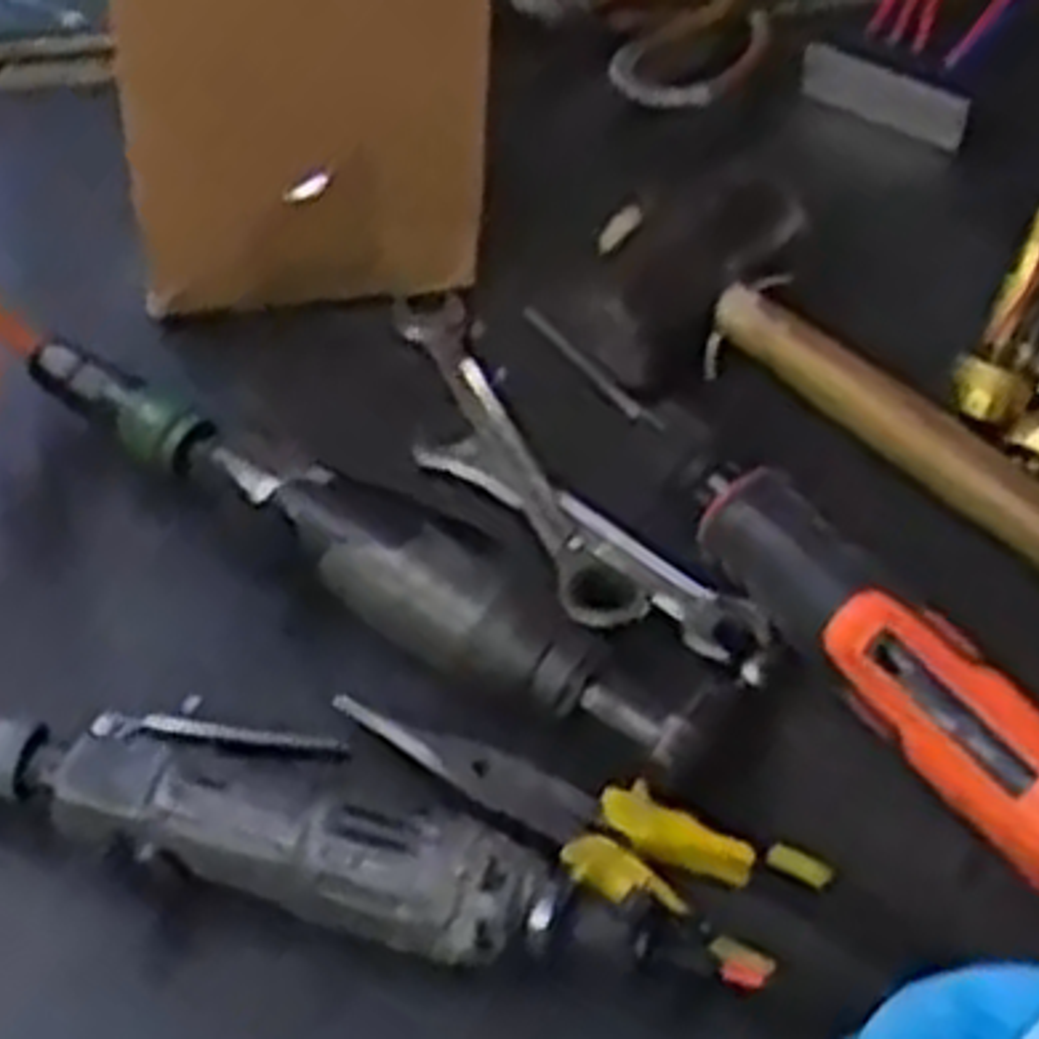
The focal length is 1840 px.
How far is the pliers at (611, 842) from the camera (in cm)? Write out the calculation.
Edge pixels: (334, 695), (774, 970)
True size parallel to the image plane ≈ 16.1 cm
Size in pixels = sqrt((774 - 334)^2 + (970 - 695)^2) = 519 px
Distance from the camera = focal length * true size / size in pixels = 1840 * 16.1 / 519 = 57.1 cm
